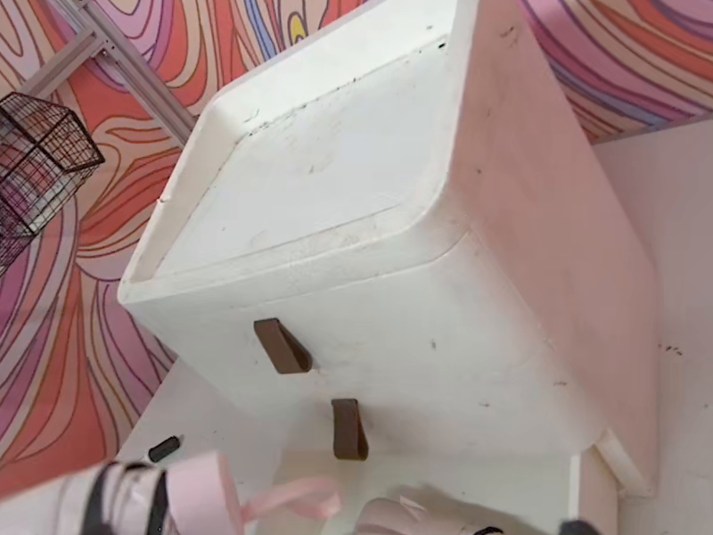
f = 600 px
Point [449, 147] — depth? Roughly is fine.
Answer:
about 265 millimetres
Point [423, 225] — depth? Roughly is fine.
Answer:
about 255 millimetres
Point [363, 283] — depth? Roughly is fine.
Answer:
about 295 millimetres
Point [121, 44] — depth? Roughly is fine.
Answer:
about 875 millimetres
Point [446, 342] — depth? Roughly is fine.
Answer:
about 308 millimetres
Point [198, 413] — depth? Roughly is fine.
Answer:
about 753 millimetres
